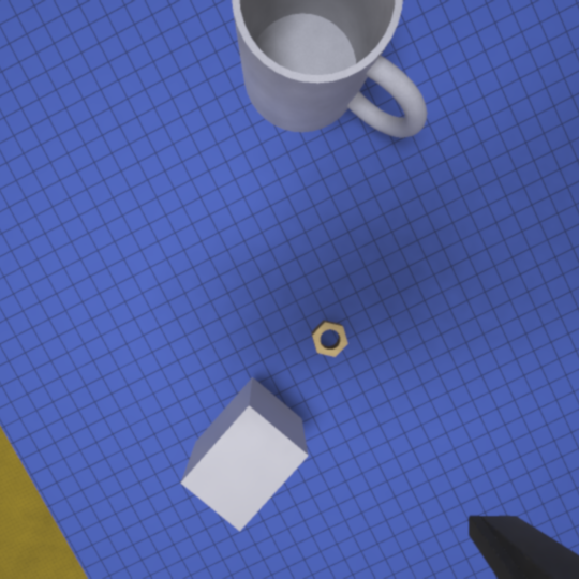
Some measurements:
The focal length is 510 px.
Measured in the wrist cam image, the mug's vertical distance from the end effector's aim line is 16.6 centimeters up.
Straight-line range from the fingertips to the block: 17.1 centimeters.
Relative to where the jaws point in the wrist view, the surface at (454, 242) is 5.4 centimeters up.
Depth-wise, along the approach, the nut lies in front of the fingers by 20.9 centimeters.
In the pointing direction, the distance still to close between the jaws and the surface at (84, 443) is 21.7 centimeters.
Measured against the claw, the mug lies right.
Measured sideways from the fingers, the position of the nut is 4.9 centimeters to the right.
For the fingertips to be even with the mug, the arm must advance 21.4 centimeters.
